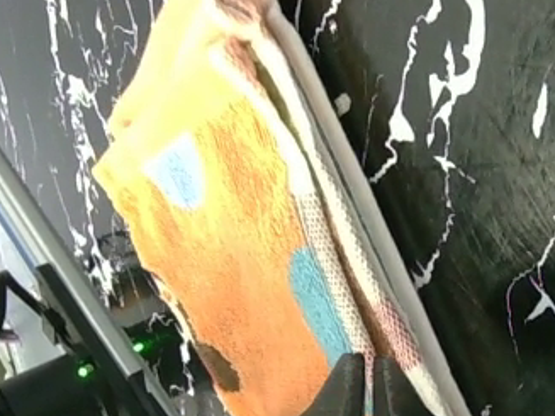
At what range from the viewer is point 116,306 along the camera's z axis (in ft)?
1.344

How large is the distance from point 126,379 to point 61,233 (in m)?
0.104

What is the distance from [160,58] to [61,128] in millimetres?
184

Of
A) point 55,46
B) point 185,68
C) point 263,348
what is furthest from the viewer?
point 55,46

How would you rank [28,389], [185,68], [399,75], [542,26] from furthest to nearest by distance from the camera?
[28,389] → [185,68] → [399,75] → [542,26]

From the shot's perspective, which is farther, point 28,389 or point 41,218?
point 41,218

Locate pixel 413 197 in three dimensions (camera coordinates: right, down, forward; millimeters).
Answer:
(33, -2, 158)

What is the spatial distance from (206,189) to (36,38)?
195mm

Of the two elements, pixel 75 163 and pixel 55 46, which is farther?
pixel 75 163

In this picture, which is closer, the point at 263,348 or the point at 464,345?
the point at 464,345

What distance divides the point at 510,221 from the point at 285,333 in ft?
0.297

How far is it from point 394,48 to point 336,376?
0.238 feet

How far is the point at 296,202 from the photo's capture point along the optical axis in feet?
0.561

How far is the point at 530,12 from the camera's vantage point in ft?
0.384

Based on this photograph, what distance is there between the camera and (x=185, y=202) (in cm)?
22.6

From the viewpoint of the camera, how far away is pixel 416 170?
0.506ft

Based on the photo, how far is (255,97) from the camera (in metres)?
0.170

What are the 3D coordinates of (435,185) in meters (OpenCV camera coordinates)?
(0.036, -0.005, 0.150)

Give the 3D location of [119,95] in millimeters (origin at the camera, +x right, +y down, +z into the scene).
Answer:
(-64, -45, 293)

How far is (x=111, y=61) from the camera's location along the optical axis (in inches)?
11.35

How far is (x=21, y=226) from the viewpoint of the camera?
55.5 centimetres

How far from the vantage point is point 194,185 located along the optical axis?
0.711ft

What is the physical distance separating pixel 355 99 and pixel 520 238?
0.055m
